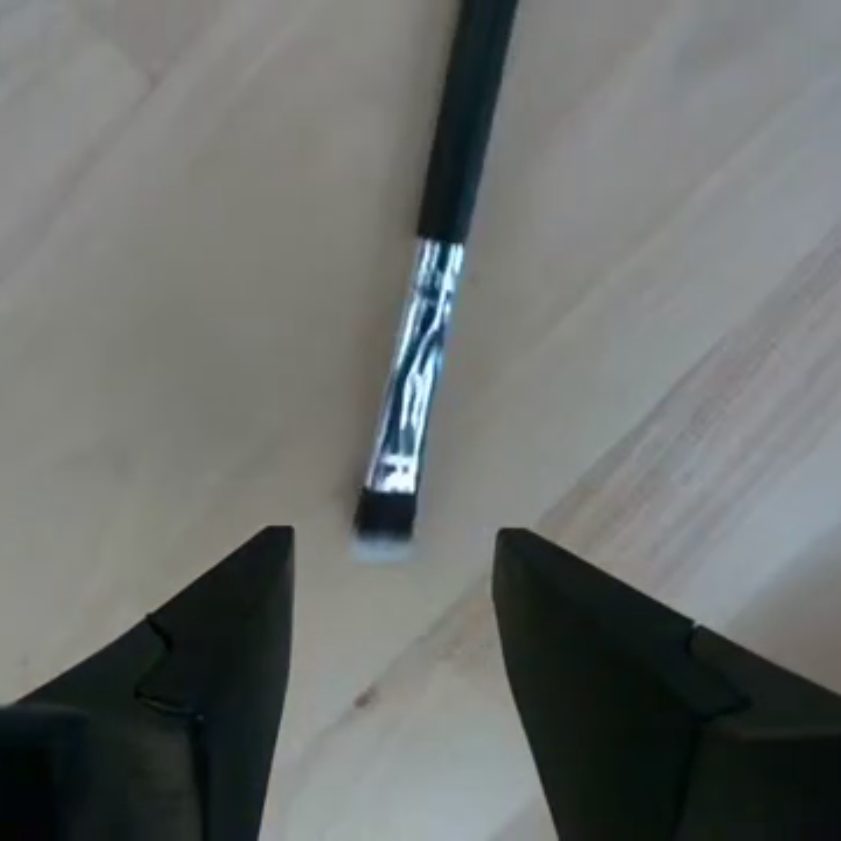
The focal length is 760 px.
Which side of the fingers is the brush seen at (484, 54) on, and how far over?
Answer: right by 13 millimeters
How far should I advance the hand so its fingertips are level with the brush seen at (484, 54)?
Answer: 21 millimeters
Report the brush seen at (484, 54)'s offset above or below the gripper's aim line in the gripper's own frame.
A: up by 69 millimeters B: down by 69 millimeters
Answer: A
